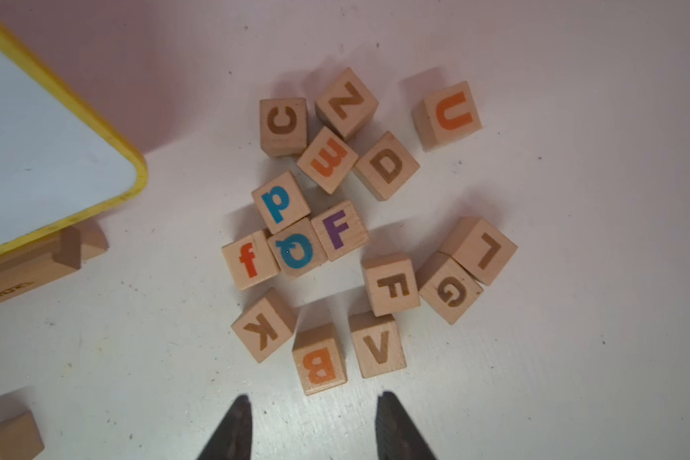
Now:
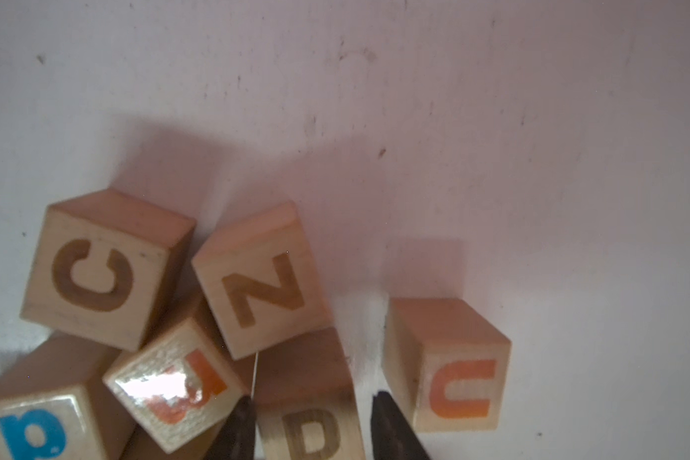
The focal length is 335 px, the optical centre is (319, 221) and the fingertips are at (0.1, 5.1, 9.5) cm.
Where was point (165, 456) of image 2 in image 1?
[330, 197]
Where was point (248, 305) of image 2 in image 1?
[342, 109]
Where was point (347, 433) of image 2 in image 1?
[404, 156]
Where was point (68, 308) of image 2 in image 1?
[276, 136]
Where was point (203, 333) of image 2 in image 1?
[330, 130]
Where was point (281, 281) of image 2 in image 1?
[351, 93]
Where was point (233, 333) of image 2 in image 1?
[340, 123]
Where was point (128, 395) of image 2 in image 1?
[308, 168]
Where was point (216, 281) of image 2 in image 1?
[326, 104]
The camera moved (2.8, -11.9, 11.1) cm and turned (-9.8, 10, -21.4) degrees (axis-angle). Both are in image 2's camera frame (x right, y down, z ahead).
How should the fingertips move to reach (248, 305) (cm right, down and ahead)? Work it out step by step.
Same point in image 1: (342, 109)
Lens distortion: small, but non-square pixels can throw off triangulation
Estimated depth ≈ 9.0 cm
Right of the camera ≈ -1.9 cm
Down from the camera ≈ 2.1 cm
From the fingertips = (right, down, depth) - fingertips = (-1.9, 2.1, 9.0) - (0.1, 5.1, 9.5) = (-2.0, -3.0, -0.5) cm
Would the fingertips close on that exact spot? no
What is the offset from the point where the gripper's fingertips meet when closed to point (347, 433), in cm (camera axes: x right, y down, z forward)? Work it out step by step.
Same point in image 1: (404, 156)
Lens distortion: small
Without the rotation = (404, 156) rotated by (9.8, -10, 21.4) degrees = (376, 124)
Parallax in y = 124 - 433 = -309 px
Pixels from centre = 124 - 221 = -97 px
Depth = (focal length · move down - pixels from centre · move ahead) / parallax = (335 · (-11.9) - (-97) · 11.1) / (-309) = (-3986.5 - (-1076.7)) / (-309) = -2909.8 / (-309) = 9.4 cm
Right of the camera ≈ 0.8 cm
Down from the camera ≈ 5.6 cm
From the fingertips = (right, down, depth) - fingertips = (0.8, 5.6, 9.4) - (0.1, 5.1, 9.5) = (0.7, 0.5, -0.1) cm
Would the fingertips close on that exact spot? yes
